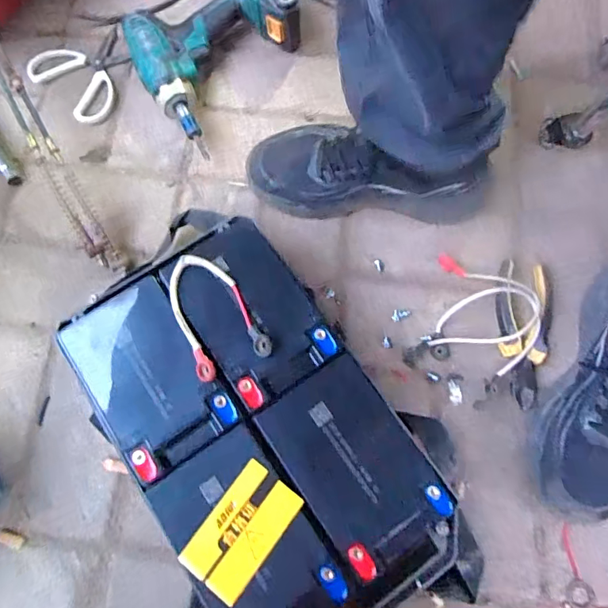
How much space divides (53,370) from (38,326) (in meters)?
0.052

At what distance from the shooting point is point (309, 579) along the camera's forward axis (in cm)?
34.9

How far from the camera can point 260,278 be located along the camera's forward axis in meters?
0.403

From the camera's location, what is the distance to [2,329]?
483 millimetres

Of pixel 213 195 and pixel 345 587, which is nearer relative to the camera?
pixel 345 587

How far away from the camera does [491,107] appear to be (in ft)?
1.305

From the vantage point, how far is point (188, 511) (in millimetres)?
354

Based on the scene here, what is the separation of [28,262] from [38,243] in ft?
0.087

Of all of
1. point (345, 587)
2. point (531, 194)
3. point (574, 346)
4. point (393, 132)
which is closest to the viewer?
point (345, 587)

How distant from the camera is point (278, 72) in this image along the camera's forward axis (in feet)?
1.915

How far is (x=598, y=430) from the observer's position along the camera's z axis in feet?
1.378

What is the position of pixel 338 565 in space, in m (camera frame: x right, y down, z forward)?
(0.026, 0.198, 0.354)

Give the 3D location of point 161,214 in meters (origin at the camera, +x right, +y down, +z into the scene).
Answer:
(-0.168, -0.106, 0.530)

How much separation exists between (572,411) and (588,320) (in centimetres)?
11.6

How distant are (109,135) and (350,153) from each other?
30.8 centimetres

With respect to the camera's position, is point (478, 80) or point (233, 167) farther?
point (233, 167)

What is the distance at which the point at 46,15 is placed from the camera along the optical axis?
585 mm

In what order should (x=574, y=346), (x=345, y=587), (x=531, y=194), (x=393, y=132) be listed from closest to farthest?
(x=345, y=587), (x=393, y=132), (x=574, y=346), (x=531, y=194)

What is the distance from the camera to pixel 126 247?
510 mm

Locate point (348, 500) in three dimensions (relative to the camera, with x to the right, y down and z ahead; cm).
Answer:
(3.4, 15.1, 35.8)

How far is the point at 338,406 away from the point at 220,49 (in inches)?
18.97

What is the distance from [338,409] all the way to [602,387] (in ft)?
0.781

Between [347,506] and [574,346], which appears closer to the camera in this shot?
[347,506]
